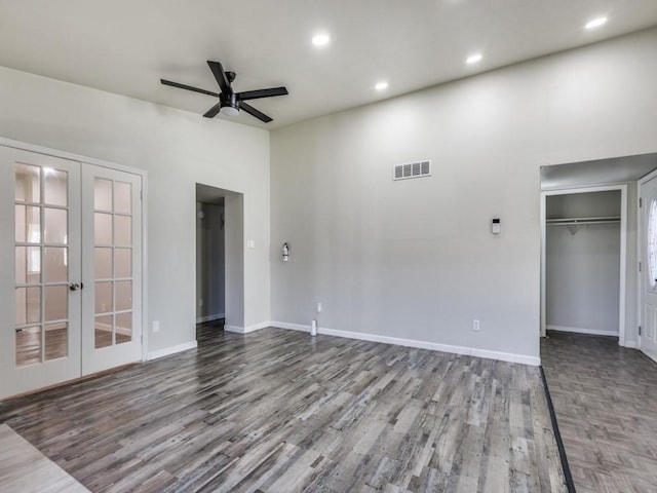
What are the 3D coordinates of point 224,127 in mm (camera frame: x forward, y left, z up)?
(5156, 1677, 1908)

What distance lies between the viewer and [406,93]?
15.4ft

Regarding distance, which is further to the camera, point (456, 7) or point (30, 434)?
point (456, 7)

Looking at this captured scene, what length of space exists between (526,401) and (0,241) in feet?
16.8

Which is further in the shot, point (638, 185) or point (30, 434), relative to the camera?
point (638, 185)

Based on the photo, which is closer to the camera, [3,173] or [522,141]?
[3,173]

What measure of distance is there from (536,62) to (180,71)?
13.7 feet

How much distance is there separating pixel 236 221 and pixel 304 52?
3003 mm

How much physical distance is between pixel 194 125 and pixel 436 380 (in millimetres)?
4667

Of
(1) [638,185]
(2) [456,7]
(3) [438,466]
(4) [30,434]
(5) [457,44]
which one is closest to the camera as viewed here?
(3) [438,466]

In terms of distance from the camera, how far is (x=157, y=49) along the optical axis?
3.21m

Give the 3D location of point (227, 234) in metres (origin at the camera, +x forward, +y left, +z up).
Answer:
(5.71, 1.80, 0.21)

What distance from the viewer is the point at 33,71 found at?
3230 millimetres

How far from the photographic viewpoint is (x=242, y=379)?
3.47m

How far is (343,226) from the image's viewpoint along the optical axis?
17.2 feet

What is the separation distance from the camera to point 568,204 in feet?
18.4

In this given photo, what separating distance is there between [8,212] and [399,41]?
4247mm

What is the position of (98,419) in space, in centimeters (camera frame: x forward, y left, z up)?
(265, 191, -143)

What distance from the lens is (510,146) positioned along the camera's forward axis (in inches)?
157

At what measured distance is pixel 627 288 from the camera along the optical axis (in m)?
4.52

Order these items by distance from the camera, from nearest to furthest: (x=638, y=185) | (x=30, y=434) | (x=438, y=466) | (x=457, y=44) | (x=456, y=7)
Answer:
(x=438, y=466) < (x=30, y=434) < (x=456, y=7) < (x=457, y=44) < (x=638, y=185)

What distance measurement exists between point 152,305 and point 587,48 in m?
6.05

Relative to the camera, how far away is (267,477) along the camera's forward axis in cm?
196
